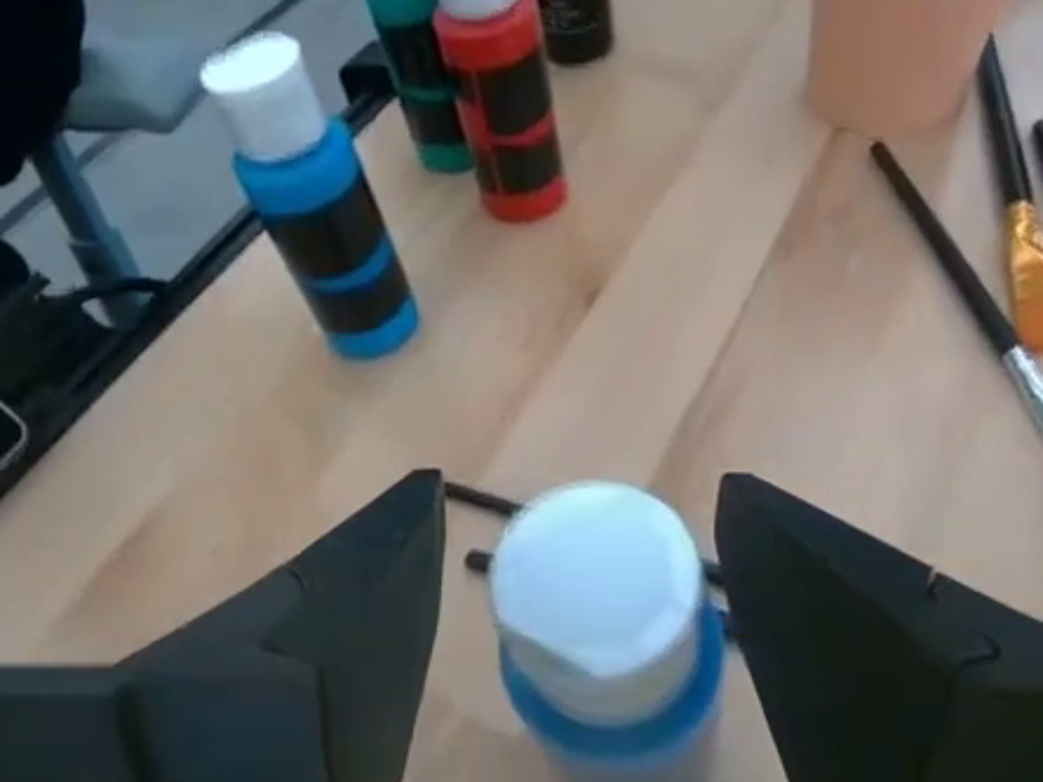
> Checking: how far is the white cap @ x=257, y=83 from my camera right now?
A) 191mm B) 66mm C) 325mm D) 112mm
A) 191mm
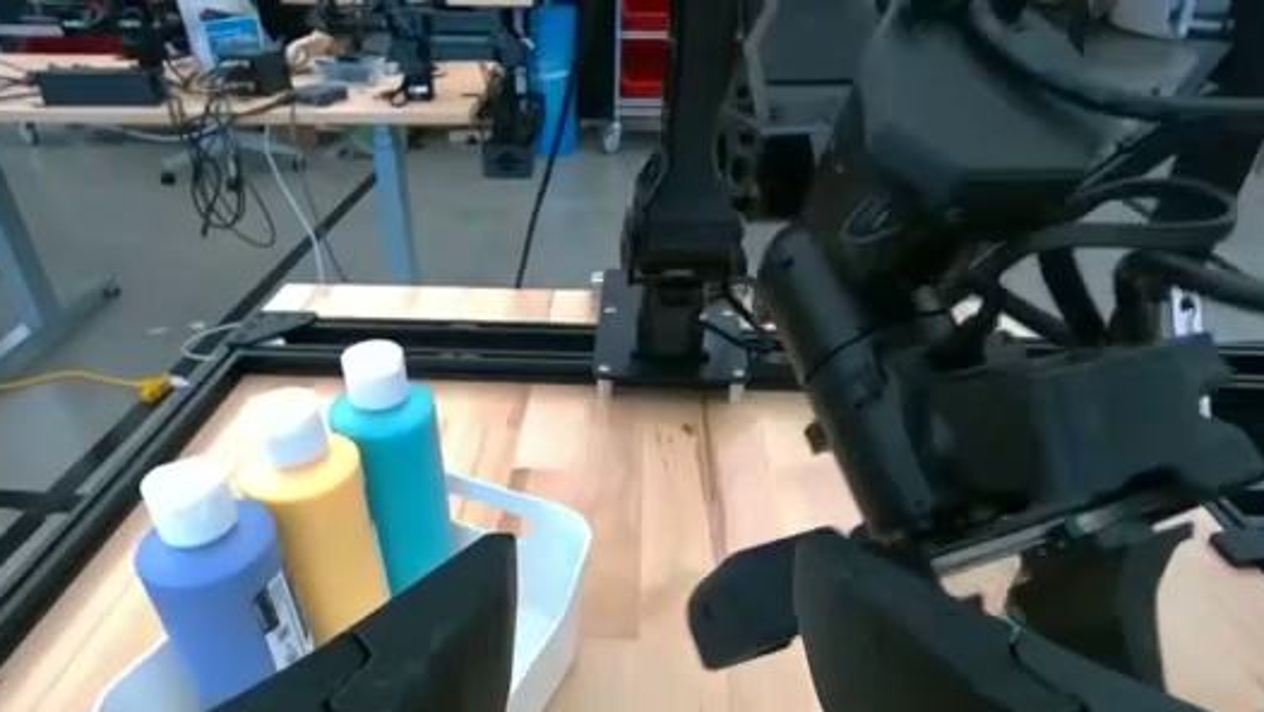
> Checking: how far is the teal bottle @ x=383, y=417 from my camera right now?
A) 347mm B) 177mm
A) 347mm
